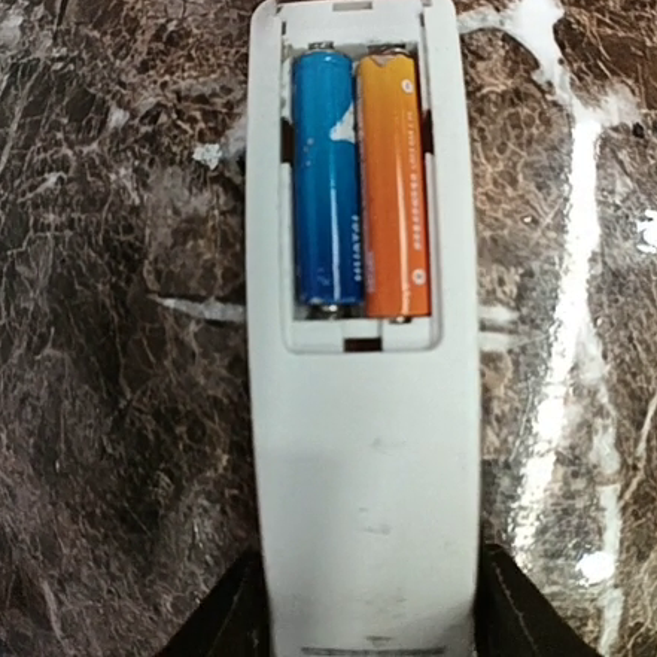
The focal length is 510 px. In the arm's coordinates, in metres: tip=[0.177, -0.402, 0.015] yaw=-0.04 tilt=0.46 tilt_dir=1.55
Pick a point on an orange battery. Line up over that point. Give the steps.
Orange battery: at (388, 90)
Where the gripper would land: (372, 571)
Gap right in the image ~ 0.004 m
Gap up in the image ~ 0.086 m
Image right, in the arm's axes = (cos(yaw), sin(yaw)) = (cos(-0.04), sin(-0.04)) = (0.999, -0.040)
Image up, in the arm's axes = (-sin(yaw), cos(yaw)) = (0.040, 0.999)
Move = gap right * image right + gap up * image up = 0.004 * (0.999, -0.040) + 0.086 * (0.040, 0.999) = (0.007, 0.086) m
Goal = tip + move = (0.177, -0.402) + (0.007, 0.086) = (0.184, -0.316) m
Distance to move = sqrt(0.007**2 + 0.086**2) = 0.086 m
Lined up before the move (within 0.02 m)? 0.086 >= 0.02, so no
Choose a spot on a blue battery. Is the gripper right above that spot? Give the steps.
Blue battery: at (328, 224)
Where the gripper would land: (372, 571)
Gap right in the image ~ -0.006 m
Gap up in the image ~ 0.065 m
Image right, in the arm's axes = (cos(yaw), sin(yaw)) = (cos(-0.04), sin(-0.04)) = (0.999, -0.040)
Image up, in the arm's axes = (-sin(yaw), cos(yaw)) = (0.040, 0.999)
Move = gap right * image right + gap up * image up = -0.006 * (0.999, -0.040) + 0.065 * (0.040, 0.999) = (-0.003, 0.065) m
Goal = tip + move = (0.177, -0.402) + (-0.003, 0.065) = (0.174, -0.337) m
Distance to move = sqrt((-0.003)**2 + 0.065**2) = 0.065 m
Lined up (within 0.02 m)? 0.065 >= 0.02, so no
